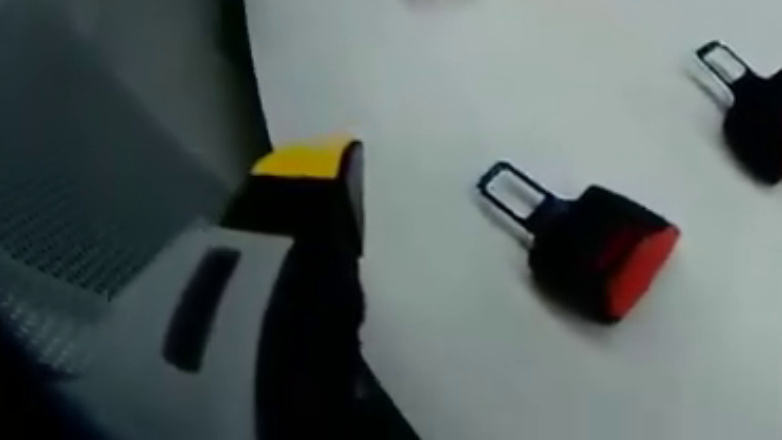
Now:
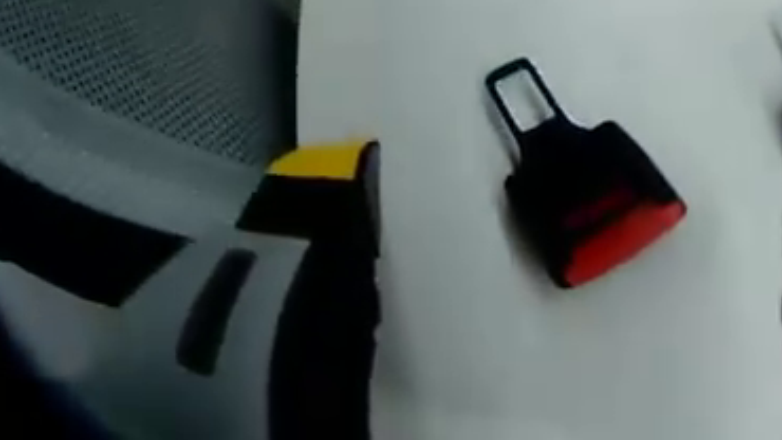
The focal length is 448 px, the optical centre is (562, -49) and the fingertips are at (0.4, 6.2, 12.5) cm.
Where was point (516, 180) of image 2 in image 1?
[536, 254]
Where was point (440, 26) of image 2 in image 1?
[418, 153]
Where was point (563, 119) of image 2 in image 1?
[552, 198]
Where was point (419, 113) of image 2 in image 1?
[432, 228]
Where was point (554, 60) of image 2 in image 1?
[524, 154]
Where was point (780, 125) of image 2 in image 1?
[722, 145]
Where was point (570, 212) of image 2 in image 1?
[598, 256]
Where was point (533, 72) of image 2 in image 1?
[513, 170]
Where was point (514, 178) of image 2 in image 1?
[534, 252]
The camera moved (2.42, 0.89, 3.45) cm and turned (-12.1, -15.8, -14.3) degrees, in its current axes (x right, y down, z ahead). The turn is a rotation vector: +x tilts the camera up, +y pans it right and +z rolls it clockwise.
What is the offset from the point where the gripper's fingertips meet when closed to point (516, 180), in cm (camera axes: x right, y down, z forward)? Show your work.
Match in image 1: (536, 254)
Lens distortion: too large to triangulate
Depth by eye ≈ 13.7 cm
Right of the camera ≈ -1.5 cm
Down from the camera ≈ 7.8 cm
Offset = (right, down, depth) - fingertips = (-1.5, 7.8, 13.7) - (0.4, 6.2, 12.5) = (-1.9, 1.6, 1.2) cm
Between the fingers? maybe
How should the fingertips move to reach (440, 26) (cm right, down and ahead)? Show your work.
Match in image 1: (418, 153)
Lens distortion: too large to triangulate
Depth by eye ≈ 19.8 cm
Right of the camera ≈ -5.6 cm
Down from the camera ≈ 3.4 cm
Offset = (right, down, depth) - fingertips = (-5.6, 3.4, 19.8) - (0.4, 6.2, 12.5) = (-6.0, -2.8, 7.3) cm
Between the fingers? no
